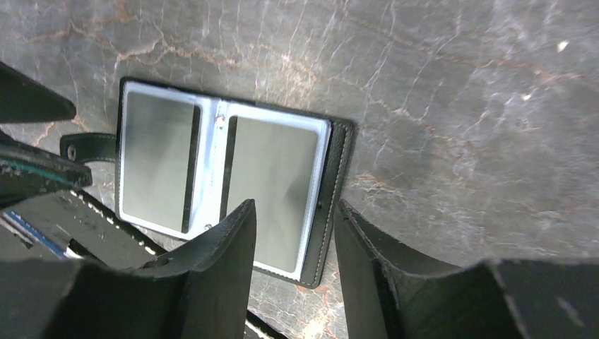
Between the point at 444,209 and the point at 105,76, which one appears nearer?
the point at 444,209

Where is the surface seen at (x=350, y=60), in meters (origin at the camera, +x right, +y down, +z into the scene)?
(0.028, -0.058, 0.160)

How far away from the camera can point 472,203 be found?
15.4 centimetres

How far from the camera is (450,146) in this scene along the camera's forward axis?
152mm

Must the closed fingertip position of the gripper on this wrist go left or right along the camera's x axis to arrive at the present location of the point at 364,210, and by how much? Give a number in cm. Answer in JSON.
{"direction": "right", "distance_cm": 3.9}

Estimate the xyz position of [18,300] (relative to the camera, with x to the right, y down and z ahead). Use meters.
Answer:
(-0.029, 0.014, 0.032)

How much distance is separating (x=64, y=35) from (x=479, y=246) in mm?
300

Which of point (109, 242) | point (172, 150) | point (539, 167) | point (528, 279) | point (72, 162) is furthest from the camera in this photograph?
point (109, 242)

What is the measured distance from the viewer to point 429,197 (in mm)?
160

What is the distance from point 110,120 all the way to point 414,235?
216 mm

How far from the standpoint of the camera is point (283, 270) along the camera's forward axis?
19.2 centimetres

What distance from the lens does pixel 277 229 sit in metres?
0.186

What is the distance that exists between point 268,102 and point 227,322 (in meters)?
0.127

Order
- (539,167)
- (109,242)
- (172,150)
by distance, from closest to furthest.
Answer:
(539,167), (172,150), (109,242)

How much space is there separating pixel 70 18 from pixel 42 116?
7.2 centimetres

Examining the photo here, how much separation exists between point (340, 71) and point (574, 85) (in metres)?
0.104

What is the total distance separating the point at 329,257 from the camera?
184 millimetres

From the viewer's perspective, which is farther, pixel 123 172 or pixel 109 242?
pixel 109 242

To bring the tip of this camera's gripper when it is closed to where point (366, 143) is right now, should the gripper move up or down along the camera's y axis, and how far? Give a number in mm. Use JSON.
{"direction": "up", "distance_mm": 31}

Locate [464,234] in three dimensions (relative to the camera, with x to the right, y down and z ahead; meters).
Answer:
(0.087, 0.033, 0.158)

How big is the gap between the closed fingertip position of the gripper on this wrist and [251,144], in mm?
48

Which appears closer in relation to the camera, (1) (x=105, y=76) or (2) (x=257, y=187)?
(2) (x=257, y=187)

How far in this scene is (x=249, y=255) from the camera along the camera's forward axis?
4.36 inches

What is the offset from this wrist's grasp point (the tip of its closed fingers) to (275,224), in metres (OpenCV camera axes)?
(-0.012, 0.016, 0.036)

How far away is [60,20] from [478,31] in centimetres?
26.6

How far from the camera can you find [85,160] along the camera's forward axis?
0.651 ft

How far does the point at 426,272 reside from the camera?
65 millimetres
